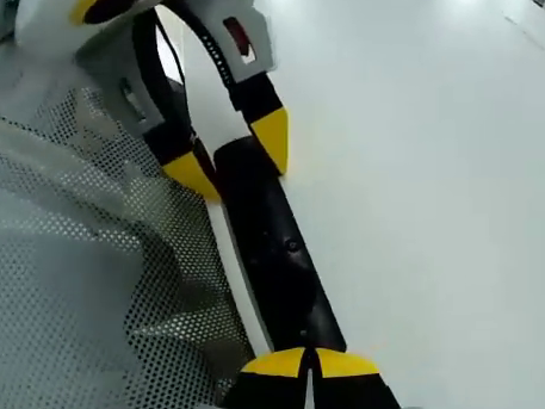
- How far from the surface at x=431, y=206 is the surface at x=471, y=62? In inches, please. Format: JSON
- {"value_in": 8.0}
- How far from the surface at x=493, y=282 is the surface at x=373, y=118? In inches, please. Format: JSON
- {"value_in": 5.8}
- How far from the surface at x=210, y=90 is the surface at x=288, y=60? In inches, please. Format: JSON
- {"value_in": 3.2}
- Give me the depth of the surface at x=493, y=282. In inches, please. Format: JSON
- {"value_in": 4.4}
- Is the surface at x=365, y=187 nearer than 3.4 inches to the camera or not? Format: JSON
- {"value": false}
- Give me the depth of the surface at x=210, y=90. In inches, please. Format: JSON
- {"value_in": 8.9}
- the depth at the surface at x=471, y=62? In inches, please. Format: JSON
- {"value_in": 7.1}
